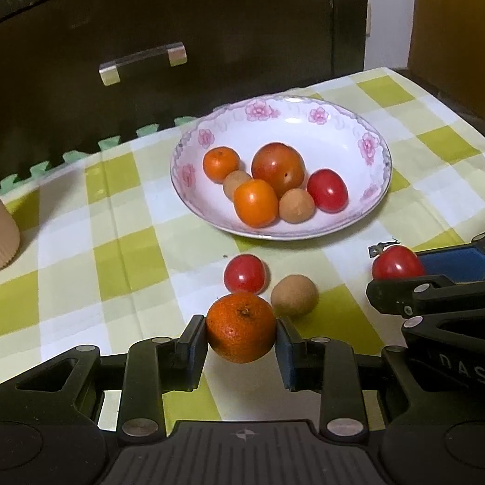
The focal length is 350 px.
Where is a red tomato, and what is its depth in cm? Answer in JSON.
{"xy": [327, 187], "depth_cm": 25.4}
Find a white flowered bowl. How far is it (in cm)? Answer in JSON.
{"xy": [334, 139], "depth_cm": 31.7}
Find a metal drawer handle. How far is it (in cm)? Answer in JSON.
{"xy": [151, 59], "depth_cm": 31.0}
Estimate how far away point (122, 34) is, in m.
0.293
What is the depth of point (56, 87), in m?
0.308
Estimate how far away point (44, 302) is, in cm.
24.6
